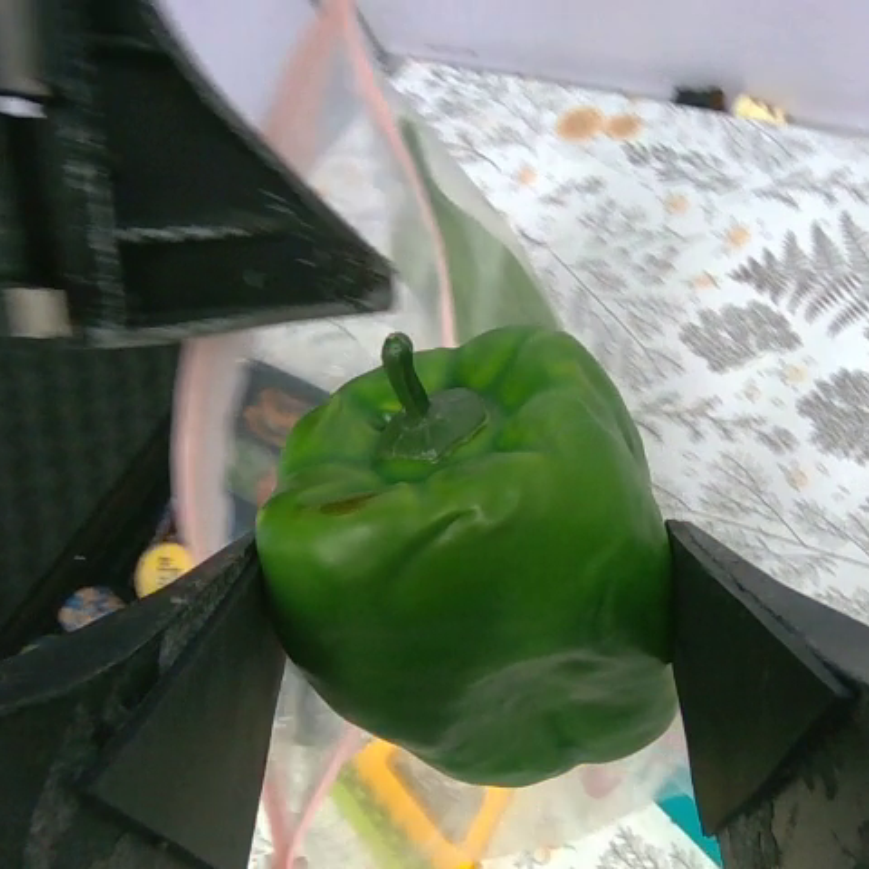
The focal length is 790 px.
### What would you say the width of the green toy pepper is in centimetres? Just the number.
6.3

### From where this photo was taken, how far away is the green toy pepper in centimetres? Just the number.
11.3

